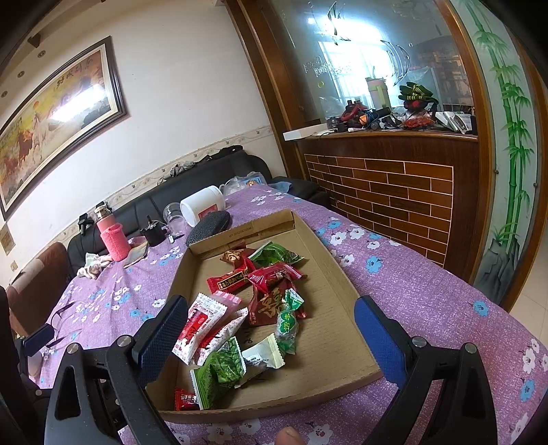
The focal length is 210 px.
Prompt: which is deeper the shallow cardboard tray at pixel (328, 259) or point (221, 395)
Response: shallow cardboard tray at pixel (328, 259)

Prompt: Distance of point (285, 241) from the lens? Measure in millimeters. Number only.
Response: 360

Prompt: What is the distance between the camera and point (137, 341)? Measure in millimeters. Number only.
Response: 65

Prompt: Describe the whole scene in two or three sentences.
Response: A brown tray holding red, green and white wrapped packets sits on a table covered with a purple floral cloth, with black gripper fingers reaching in from both sides. Behind the table are a dark sofa, a framed picture on a white wall, and a brick-patterned ledge with assorted items on it. A glass panel with a green bamboo design stands at the right.

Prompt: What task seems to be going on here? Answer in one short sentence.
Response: A gripper seems to be picking up or sorting small wrapped packets in a tray.

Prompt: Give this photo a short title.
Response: Gripper over a tray of colorful packets

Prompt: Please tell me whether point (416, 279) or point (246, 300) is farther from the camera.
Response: point (246, 300)

